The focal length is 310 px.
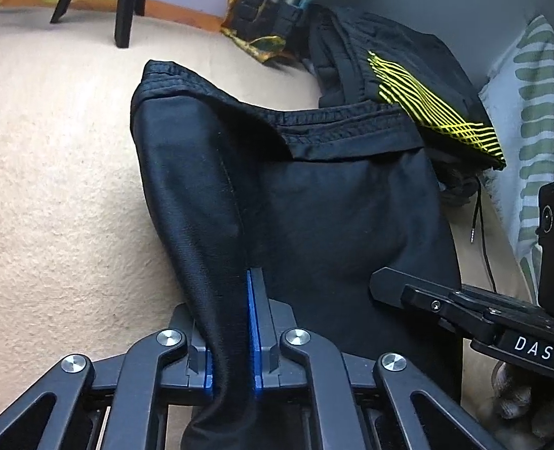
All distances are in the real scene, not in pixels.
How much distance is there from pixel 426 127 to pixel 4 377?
309mm

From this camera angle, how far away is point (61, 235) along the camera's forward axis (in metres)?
0.117

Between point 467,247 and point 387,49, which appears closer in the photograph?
point 387,49

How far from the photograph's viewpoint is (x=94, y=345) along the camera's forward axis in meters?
0.103

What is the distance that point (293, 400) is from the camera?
72mm

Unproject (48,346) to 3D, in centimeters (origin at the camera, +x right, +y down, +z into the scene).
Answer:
(-8.8, 5.2, 9.2)

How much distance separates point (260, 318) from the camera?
9.2cm

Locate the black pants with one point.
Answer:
(319, 214)

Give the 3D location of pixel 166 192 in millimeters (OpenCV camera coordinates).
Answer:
(-37, -11, 99)

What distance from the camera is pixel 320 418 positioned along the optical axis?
56mm

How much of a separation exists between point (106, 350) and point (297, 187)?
12.2 centimetres

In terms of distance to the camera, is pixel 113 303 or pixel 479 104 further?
pixel 479 104

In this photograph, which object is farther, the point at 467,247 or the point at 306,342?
the point at 467,247

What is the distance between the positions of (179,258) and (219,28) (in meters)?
0.310

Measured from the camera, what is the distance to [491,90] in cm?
47.9

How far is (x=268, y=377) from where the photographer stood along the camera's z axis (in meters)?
0.072

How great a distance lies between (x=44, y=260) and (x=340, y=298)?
142mm

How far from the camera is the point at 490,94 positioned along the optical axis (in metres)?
0.480
